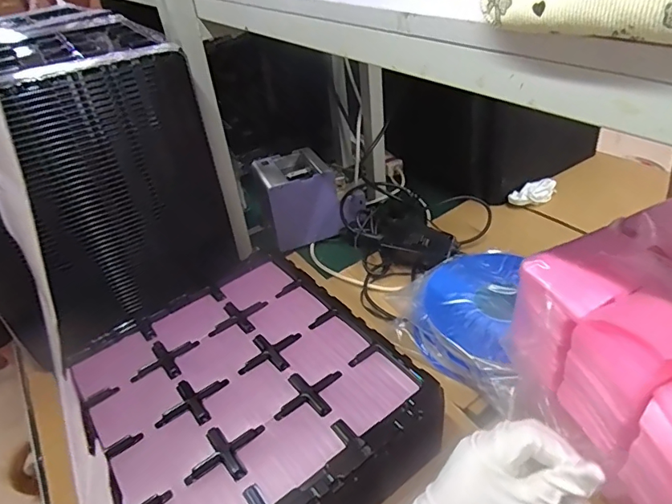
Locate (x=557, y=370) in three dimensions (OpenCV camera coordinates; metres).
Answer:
(0.209, 0.111, 0.464)

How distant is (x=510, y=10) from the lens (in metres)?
0.259

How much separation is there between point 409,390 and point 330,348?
0.111 metres

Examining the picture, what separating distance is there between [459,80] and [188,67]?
432mm

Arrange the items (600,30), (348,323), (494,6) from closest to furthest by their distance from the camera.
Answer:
(600,30), (494,6), (348,323)

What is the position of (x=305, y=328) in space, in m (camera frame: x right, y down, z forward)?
(-0.040, 0.098, 0.630)

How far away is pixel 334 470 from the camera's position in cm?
47.1

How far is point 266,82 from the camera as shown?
1262 millimetres

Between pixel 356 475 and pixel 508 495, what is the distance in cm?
16.8

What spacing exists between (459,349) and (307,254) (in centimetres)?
38.8

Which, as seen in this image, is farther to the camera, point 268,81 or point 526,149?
point 268,81

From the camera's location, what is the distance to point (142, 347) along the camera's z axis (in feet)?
2.064

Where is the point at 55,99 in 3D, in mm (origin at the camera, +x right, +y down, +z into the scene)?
(-329, -180, 557)

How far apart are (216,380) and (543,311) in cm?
37.2

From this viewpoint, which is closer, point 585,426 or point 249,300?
point 585,426

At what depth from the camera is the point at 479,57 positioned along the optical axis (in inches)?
12.14

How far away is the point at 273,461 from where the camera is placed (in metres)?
0.494

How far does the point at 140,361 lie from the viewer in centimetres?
61.0

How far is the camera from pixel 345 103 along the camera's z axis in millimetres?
1078

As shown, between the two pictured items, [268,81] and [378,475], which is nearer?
[378,475]

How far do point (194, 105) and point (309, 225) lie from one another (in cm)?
32.0

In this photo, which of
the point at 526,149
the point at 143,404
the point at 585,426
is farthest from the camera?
the point at 526,149

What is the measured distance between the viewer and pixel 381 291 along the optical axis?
2.591 ft
